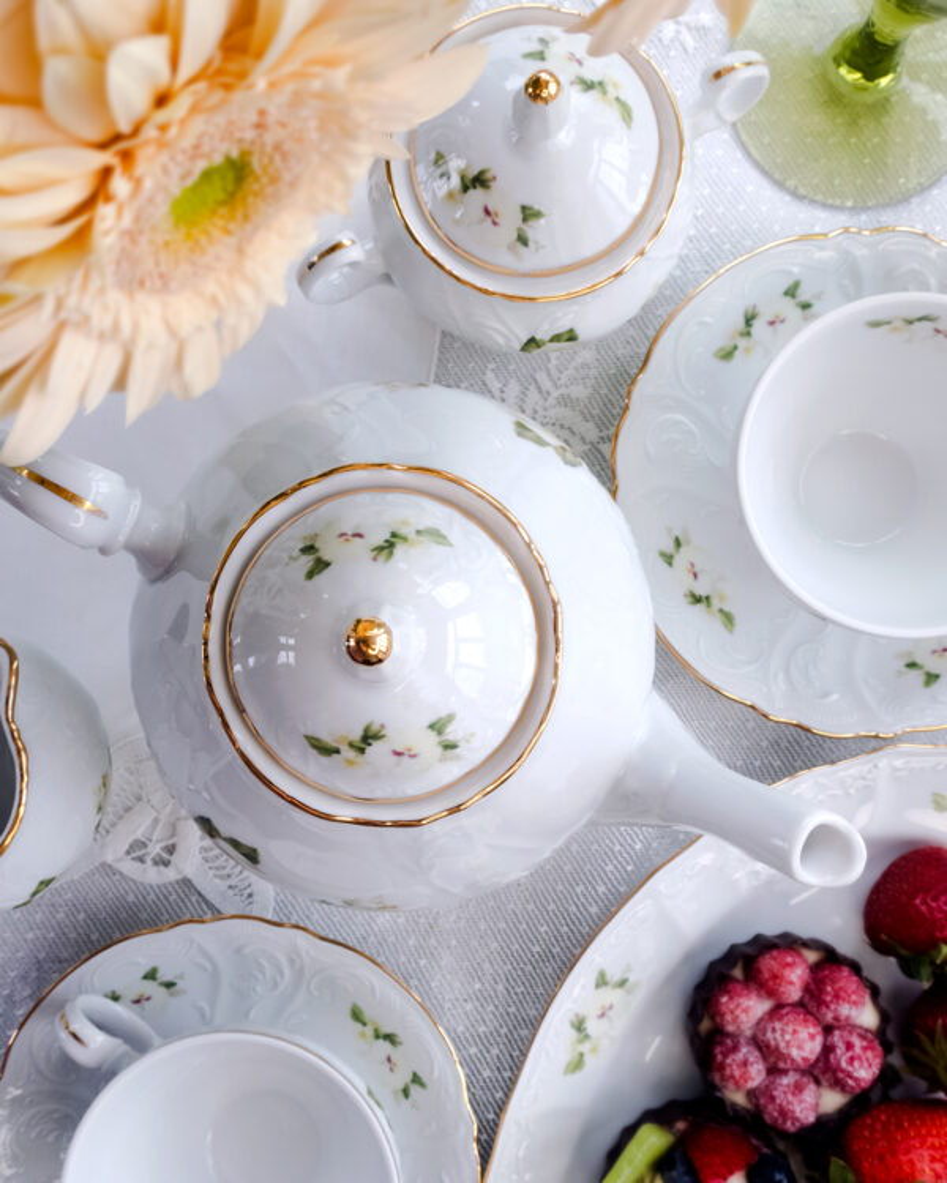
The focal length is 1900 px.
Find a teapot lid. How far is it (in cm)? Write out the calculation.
Location: (382, 642)
Opposite edges: (344, 819), (417, 469)
Apparent span = √((417 − 344)² + (819 − 469)²) = 358 px
Physical span ≈ 8.2 cm
Depth = focal length × physical span ÷ apparent span = 1900 × 8.2 ÷ 358 = 43.5 cm
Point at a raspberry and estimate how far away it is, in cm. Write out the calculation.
Location: (849, 1059)
Opposite edges: (830, 1087), (868, 1032)
Apparent span = √((868 − 830)² + (1087 − 1032)²) = 67 px
Physical span ≈ 2.0 cm
Depth = focal length × physical span ÷ apparent span = 1900 × 2.0 ÷ 67 = 56.7 cm
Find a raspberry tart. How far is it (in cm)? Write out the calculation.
Location: (789, 1032)
Opposite edges: (711, 964), (870, 1101)
Apparent span = √((870 − 711)² + (1101 − 964)²) = 210 px
Physical span ≈ 6.5 cm
Depth = focal length × physical span ÷ apparent span = 1900 × 6.5 ÷ 210 = 58.8 cm
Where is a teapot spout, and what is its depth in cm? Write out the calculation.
Location: (734, 805)
Opposite edges: (633, 754), (860, 871)
Apparent span = √((860 − 633)² + (871 − 754)²) = 255 px
Physical span ≈ 6.1 cm
Depth = focal length × physical span ÷ apparent span = 1900 × 6.1 ÷ 255 = 45.5 cm
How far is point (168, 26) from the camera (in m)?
0.341
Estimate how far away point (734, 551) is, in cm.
59.2
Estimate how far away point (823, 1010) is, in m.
0.584
